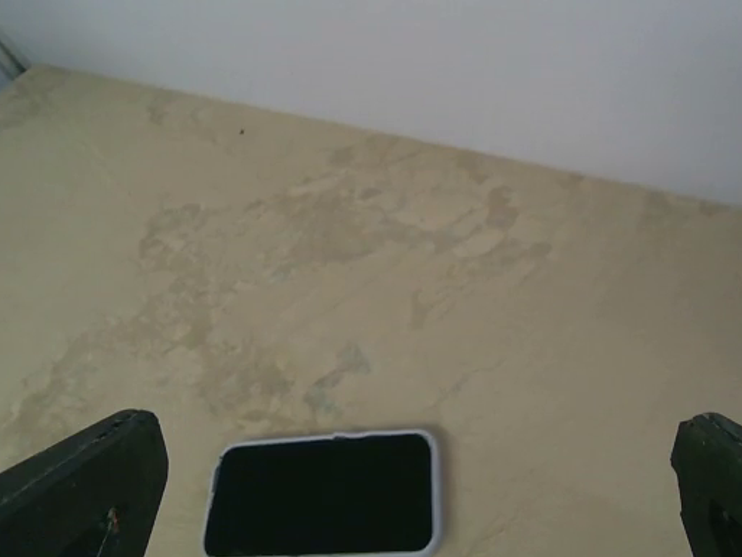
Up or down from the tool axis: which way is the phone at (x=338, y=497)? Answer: down
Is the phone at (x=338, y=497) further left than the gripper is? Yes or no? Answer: Yes
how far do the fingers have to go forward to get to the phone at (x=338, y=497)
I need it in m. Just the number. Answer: 0.174
